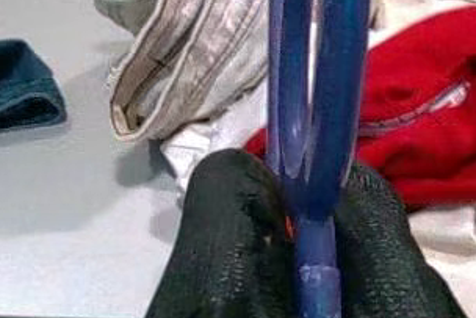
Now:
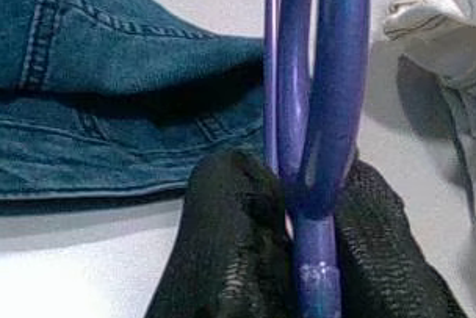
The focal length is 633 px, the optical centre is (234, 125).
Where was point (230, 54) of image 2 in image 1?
out of view
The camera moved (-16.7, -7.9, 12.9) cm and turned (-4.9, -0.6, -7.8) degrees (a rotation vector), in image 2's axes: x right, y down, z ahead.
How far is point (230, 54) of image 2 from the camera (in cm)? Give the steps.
Same point in image 1: out of view, so can't triangulate
Estimated depth ≈ 30.1 cm
